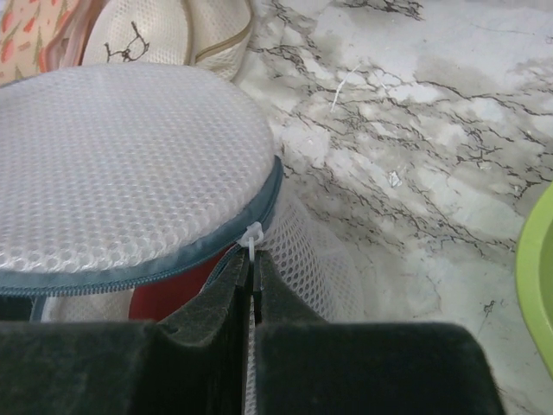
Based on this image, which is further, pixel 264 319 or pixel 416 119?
pixel 416 119

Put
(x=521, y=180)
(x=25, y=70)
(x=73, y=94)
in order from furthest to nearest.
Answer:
1. (x=25, y=70)
2. (x=521, y=180)
3. (x=73, y=94)

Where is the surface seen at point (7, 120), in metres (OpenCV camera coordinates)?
(-0.108, -0.035, 0.147)

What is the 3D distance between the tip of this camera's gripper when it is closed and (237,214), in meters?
0.02

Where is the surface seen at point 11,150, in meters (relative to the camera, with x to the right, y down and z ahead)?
(-0.098, -0.021, 0.136)

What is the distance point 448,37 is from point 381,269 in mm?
165

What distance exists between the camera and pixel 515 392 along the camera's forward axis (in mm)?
217

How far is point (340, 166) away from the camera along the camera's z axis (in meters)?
0.28

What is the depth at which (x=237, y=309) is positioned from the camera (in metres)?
0.09

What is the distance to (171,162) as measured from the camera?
0.466ft

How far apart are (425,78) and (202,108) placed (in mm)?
170

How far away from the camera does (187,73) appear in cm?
19.2

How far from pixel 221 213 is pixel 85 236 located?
1.69 inches

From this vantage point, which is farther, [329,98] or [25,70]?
[25,70]

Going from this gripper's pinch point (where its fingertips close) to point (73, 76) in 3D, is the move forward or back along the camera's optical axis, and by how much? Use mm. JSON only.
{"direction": "forward", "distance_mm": 28}

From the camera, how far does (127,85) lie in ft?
0.58

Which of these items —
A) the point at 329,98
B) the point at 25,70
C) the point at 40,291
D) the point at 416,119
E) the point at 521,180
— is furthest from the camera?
the point at 25,70

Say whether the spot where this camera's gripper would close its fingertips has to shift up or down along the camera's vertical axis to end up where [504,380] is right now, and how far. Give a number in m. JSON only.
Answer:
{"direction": "down", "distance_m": 0.083}

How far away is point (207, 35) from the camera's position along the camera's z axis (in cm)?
31.9

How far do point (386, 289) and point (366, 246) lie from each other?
0.03 m

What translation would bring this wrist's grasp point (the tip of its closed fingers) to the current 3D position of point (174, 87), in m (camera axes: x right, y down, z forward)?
(-0.039, -0.077, 0.031)

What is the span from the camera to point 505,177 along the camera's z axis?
0.764ft

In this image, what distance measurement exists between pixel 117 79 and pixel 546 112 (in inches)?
9.65

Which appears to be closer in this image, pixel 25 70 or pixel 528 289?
pixel 528 289

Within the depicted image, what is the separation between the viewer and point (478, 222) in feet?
0.77

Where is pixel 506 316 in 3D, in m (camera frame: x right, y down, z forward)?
(0.137, 0.065, 0.224)

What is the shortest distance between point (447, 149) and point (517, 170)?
0.04 meters
